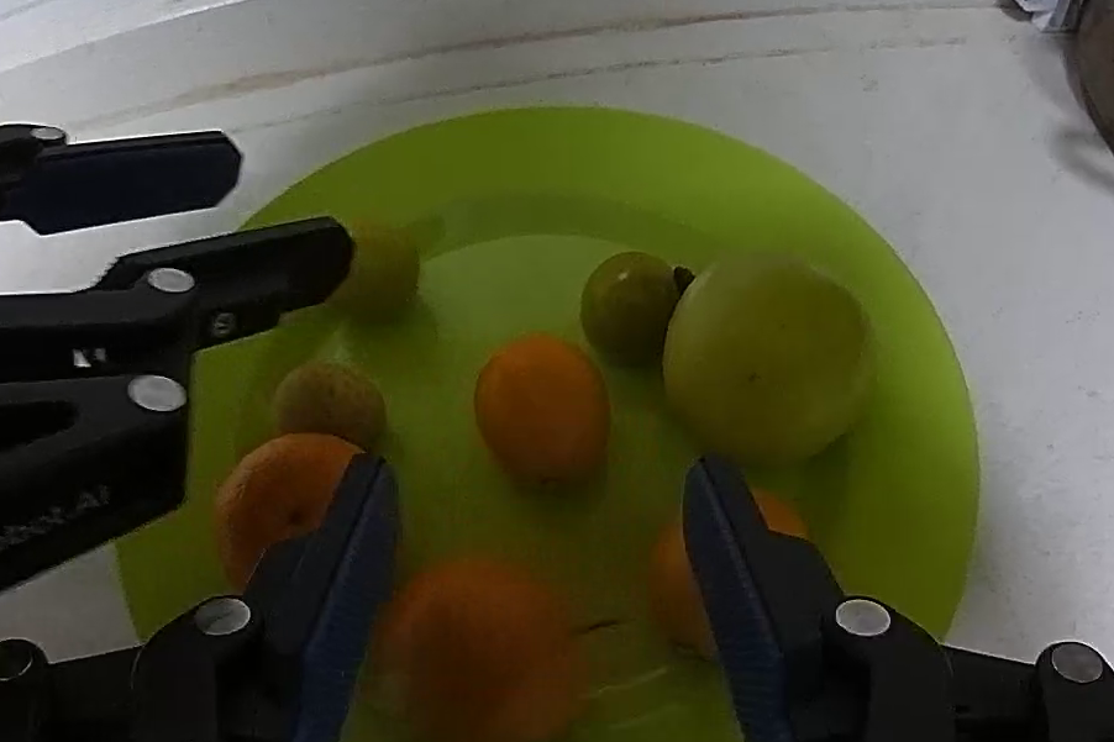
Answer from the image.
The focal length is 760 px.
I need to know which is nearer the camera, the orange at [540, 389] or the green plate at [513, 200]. The orange.
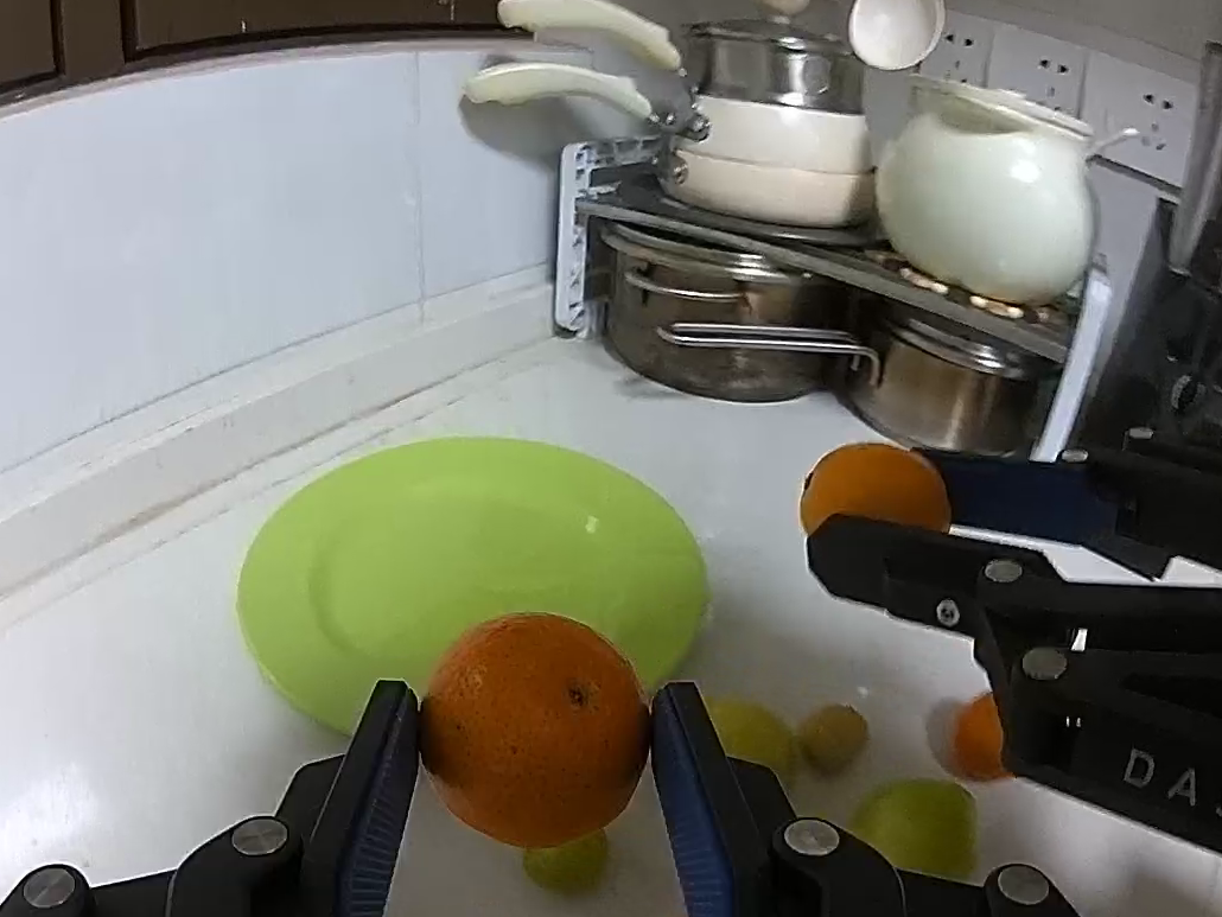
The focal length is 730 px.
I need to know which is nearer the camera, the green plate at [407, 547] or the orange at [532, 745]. The orange.
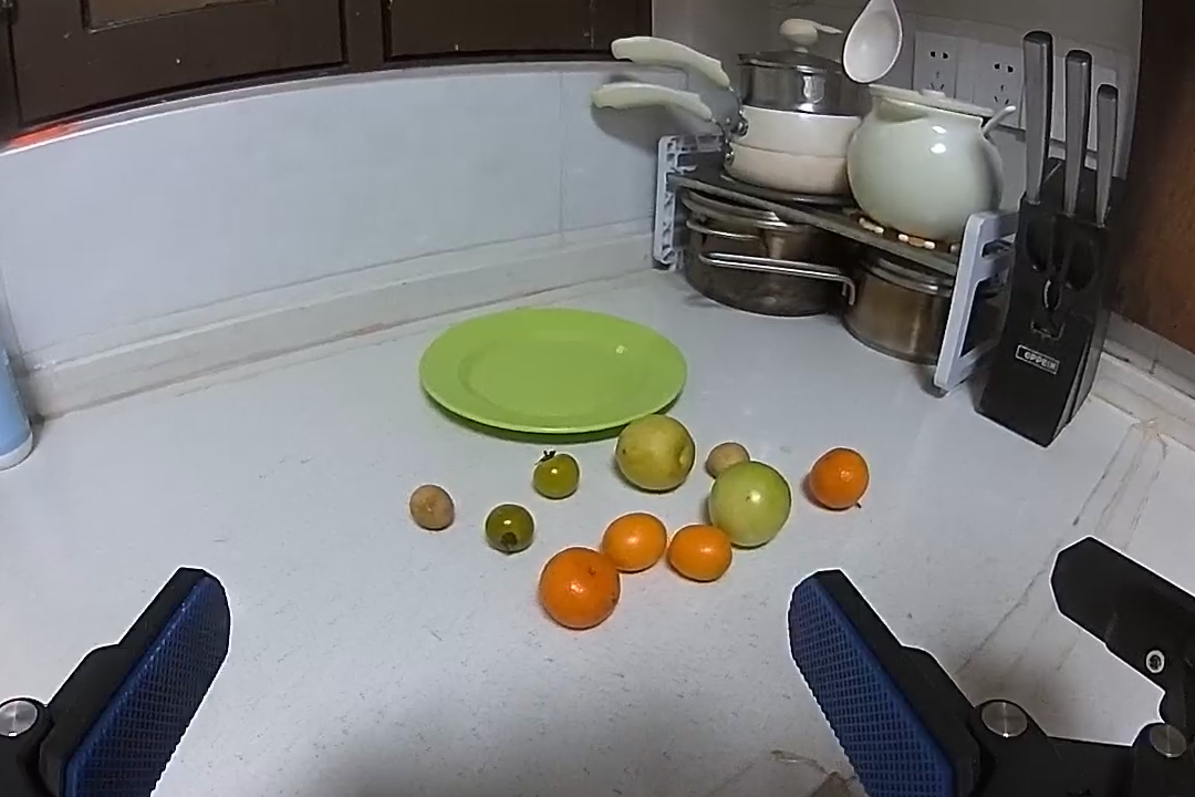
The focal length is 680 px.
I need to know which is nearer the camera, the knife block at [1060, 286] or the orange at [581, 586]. The orange.
